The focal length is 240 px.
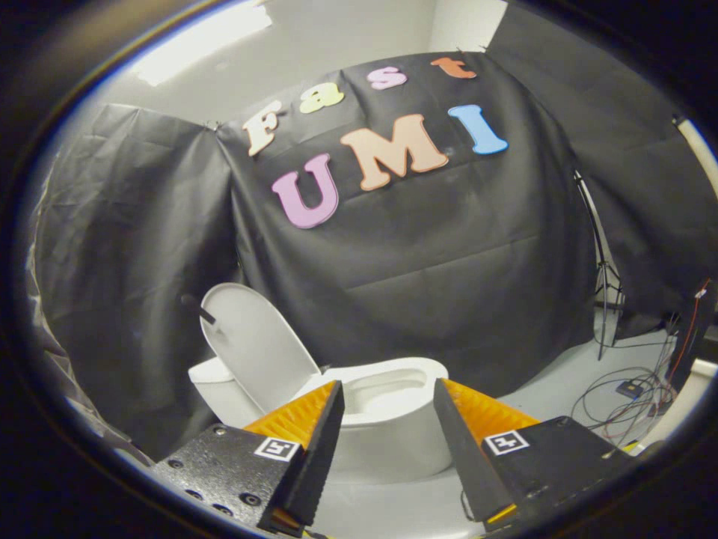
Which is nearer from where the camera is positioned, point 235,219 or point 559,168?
point 559,168

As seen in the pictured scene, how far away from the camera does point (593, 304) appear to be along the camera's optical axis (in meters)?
0.595

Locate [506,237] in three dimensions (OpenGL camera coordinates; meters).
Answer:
(0.465, 0.120, -0.657)

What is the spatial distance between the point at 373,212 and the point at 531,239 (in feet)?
1.765

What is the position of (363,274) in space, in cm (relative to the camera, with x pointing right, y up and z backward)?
(1.3, -1.8, -79.5)

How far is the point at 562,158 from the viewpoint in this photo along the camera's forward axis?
22.03 inches

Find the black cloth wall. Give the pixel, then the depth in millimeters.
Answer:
(429, 262), 734 millimeters

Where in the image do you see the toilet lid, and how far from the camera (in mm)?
[257, 348], 538 mm

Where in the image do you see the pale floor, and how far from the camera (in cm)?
(549,390), 55.9 cm

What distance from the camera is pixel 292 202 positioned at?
33.88 inches

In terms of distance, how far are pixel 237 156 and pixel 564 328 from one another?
1.682 meters

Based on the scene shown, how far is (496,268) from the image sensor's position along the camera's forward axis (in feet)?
2.213

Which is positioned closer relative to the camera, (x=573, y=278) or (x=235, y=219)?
(x=573, y=278)

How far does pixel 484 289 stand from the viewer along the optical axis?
2.262 feet

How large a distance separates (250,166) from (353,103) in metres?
0.558

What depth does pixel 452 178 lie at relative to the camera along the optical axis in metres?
0.700

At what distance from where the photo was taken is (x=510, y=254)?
0.657 metres

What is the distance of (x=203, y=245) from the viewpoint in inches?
29.76

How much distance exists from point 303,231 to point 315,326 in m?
0.395

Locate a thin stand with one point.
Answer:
[606, 284]
